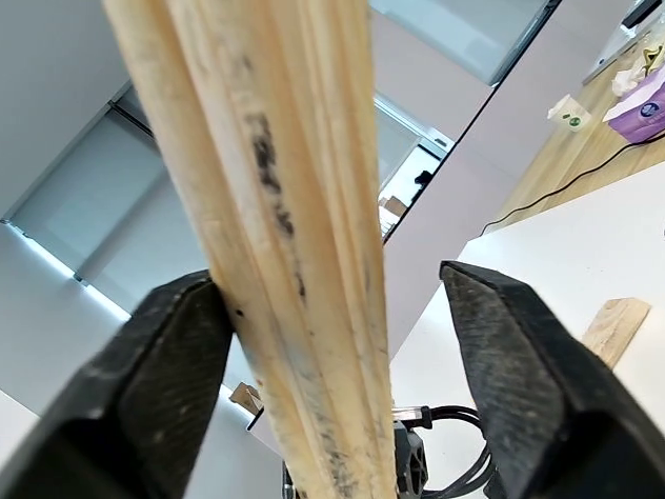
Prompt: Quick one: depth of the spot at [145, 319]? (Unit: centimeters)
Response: 6.5 cm

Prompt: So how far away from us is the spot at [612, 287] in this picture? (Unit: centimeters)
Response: 35.9 cm

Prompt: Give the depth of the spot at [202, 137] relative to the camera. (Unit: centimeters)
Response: 6.2 cm

